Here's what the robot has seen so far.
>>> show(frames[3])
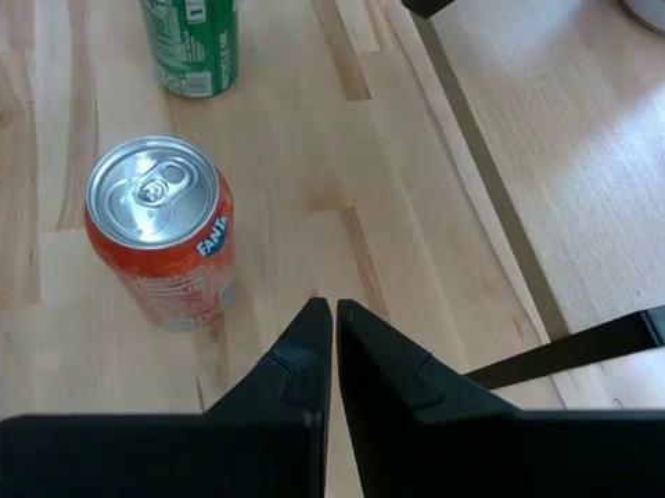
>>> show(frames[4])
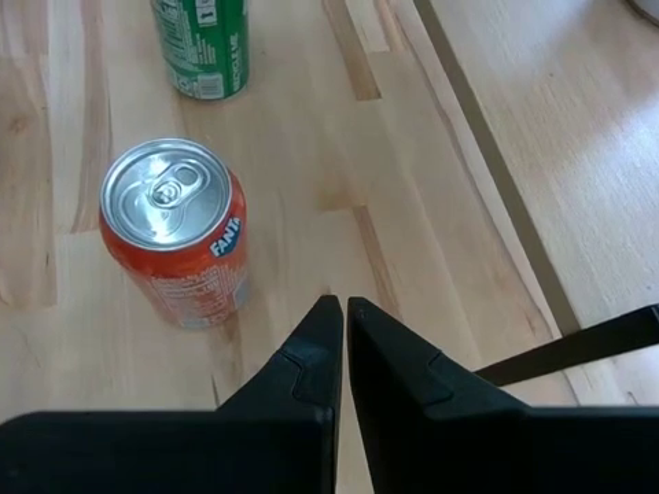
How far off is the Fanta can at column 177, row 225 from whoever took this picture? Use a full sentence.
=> The picture puts the Fanta can at column 177, row 225 at a depth of 7.2 in.
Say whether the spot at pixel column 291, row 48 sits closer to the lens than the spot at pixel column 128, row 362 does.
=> no
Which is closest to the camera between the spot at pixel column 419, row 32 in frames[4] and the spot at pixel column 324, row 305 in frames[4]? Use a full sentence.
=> Of the spot at pixel column 419, row 32 in frames[4] and the spot at pixel column 324, row 305 in frames[4], the one in front from the camera's view is the spot at pixel column 324, row 305 in frames[4].
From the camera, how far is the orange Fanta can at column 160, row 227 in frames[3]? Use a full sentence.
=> Measured from the camera, the orange Fanta can at column 160, row 227 in frames[3] is 7.0 in away.
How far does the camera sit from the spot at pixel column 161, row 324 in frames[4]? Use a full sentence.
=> The spot at pixel column 161, row 324 in frames[4] sits 11.1 in from the camera.
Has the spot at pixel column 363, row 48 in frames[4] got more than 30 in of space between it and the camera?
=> no
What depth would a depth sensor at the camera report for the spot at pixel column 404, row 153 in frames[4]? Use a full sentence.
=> The distance from the camera to the spot at pixel column 404, row 153 in frames[4] is 14.2 in.
